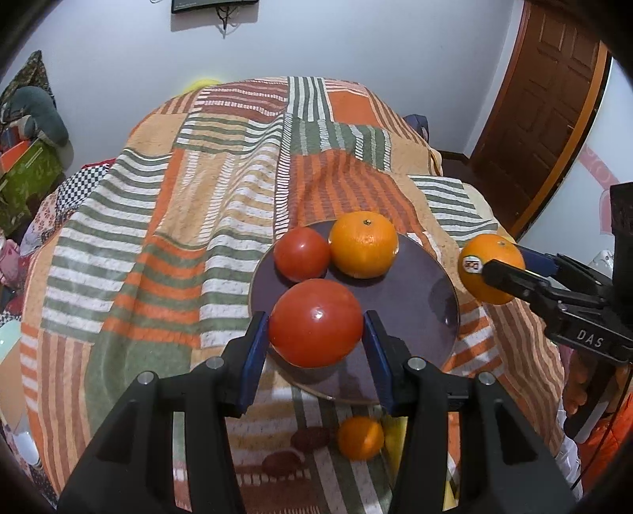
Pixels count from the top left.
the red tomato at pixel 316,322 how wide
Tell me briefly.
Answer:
Close to 1.7 inches.
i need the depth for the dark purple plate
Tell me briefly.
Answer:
Close to 8.4 inches.
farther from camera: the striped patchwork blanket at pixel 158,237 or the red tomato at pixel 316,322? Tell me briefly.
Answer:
The striped patchwork blanket, it's more distant.
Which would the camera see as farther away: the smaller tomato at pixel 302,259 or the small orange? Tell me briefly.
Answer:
The farther one is the smaller tomato.
